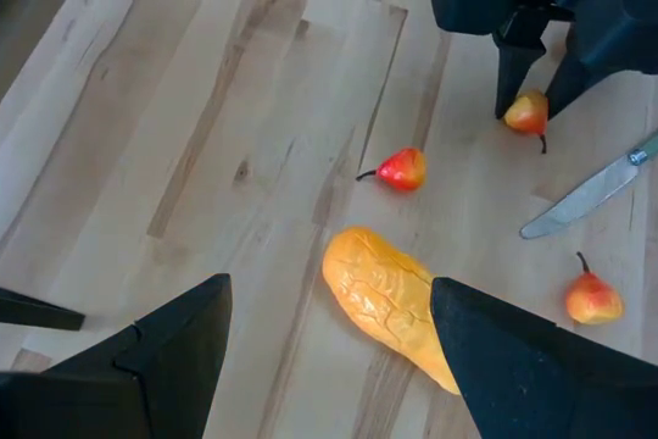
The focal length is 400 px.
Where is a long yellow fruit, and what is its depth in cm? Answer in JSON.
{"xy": [379, 281], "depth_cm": 22.7}
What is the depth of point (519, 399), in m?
0.071
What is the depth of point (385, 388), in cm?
25.5
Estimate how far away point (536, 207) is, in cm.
29.8
